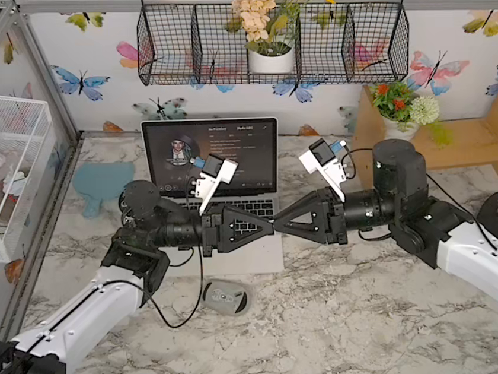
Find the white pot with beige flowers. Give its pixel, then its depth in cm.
(270, 42), 91.0 cm
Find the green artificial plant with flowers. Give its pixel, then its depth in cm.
(395, 100), 97.4 cm
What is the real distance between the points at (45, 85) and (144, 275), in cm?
71.5
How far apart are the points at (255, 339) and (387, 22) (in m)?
0.721
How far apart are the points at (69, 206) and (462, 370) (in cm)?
93.0
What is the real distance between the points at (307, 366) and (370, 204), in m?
0.386
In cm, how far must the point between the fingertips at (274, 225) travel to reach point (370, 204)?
14.4
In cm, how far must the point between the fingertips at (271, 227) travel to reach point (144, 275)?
19.9
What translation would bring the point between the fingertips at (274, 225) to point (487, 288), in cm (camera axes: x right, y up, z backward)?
25.1, -6.0, 14.0
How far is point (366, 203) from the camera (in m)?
0.647
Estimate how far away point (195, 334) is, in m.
0.885
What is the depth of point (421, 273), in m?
0.972
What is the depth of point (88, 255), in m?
1.002
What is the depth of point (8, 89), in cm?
100.4
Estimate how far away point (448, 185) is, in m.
1.127
